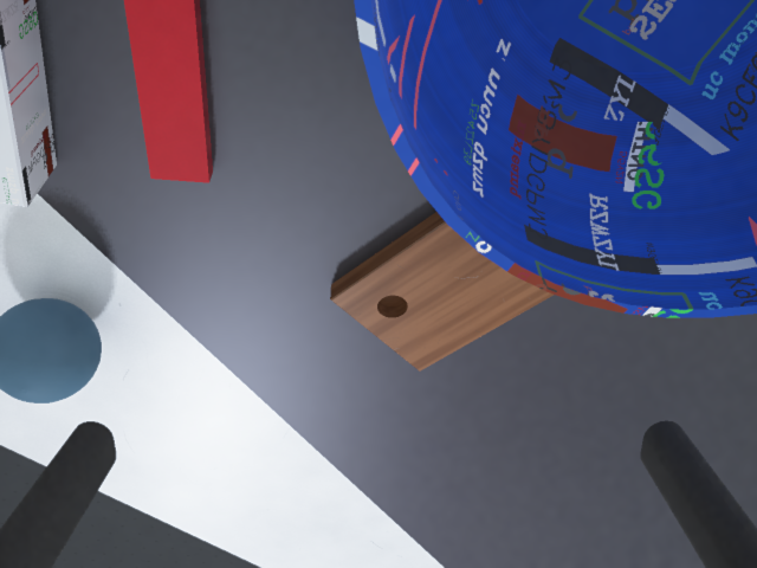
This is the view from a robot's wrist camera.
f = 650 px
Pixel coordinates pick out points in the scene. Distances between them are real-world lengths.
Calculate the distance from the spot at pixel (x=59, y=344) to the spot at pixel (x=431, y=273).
0.136 m
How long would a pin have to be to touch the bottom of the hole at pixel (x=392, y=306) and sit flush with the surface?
0.006 m
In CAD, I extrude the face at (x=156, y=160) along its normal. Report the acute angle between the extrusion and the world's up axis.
0 deg
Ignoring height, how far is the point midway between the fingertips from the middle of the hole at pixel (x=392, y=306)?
0.057 m
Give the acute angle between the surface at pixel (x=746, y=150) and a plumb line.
31 deg
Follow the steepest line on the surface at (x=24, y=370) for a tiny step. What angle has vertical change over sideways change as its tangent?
25 deg
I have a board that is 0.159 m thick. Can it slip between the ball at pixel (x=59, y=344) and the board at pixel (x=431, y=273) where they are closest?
nope
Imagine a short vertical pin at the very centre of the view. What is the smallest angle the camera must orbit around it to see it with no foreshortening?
49 deg
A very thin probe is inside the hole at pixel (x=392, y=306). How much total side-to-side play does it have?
0.012 m
